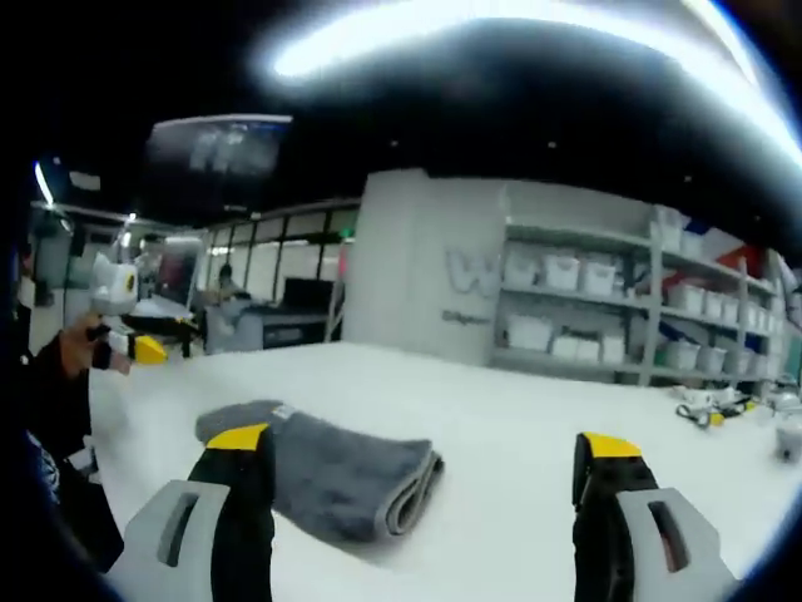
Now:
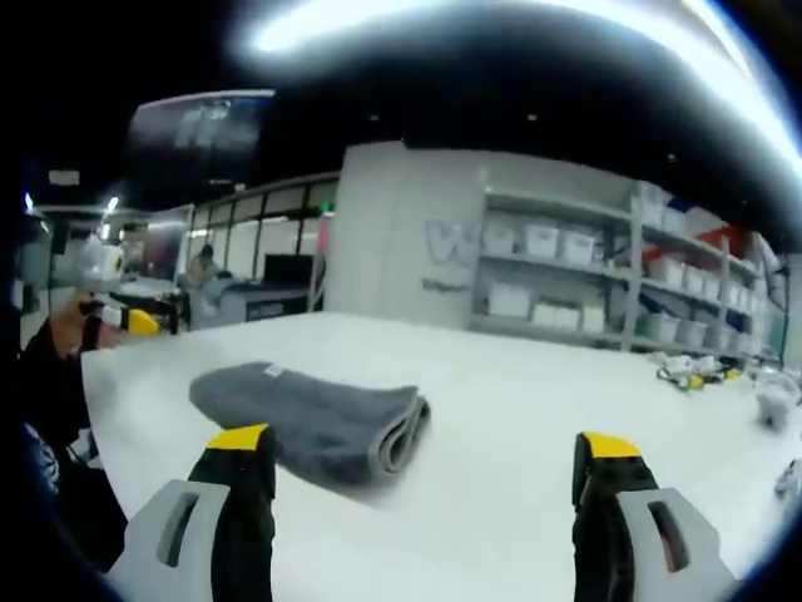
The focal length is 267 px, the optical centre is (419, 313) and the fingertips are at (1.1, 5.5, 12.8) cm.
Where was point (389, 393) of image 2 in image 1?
[401, 445]
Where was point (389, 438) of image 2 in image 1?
[398, 501]
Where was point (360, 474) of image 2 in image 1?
[367, 535]
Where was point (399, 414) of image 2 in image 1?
[410, 473]
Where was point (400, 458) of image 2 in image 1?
[408, 520]
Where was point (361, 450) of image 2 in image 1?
[369, 513]
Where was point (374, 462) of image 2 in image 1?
[380, 527]
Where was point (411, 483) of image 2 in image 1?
[420, 543]
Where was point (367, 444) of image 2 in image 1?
[375, 507]
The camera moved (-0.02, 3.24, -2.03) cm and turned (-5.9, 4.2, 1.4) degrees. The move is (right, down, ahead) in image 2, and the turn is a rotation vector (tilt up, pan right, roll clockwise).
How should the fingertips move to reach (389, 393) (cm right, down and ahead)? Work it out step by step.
In image 1: (401, 445)
Lens distortion: too large to triangulate
Depth by eye ≈ 37.0 cm
Right of the camera ≈ -4.4 cm
Down from the camera ≈ 11.5 cm
From the fingertips = (right, down, depth) − fingertips = (-4.4, 11.5, 37.0) − (1.1, 5.5, 12.8) = (-5.5, 6.0, 24.2) cm
Between the fingers? no
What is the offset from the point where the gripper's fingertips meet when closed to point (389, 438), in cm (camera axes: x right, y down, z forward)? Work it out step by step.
In image 1: (398, 501)
Lens distortion: too large to triangulate
Depth by eye ≈ 24.0 cm
Right of the camera ≈ -3.0 cm
Down from the camera ≈ 12.3 cm
From the fingertips = (right, down, depth) − fingertips = (-3.0, 12.3, 24.0) − (1.1, 5.5, 12.8) = (-4.1, 6.8, 11.2) cm
Between the fingers? no
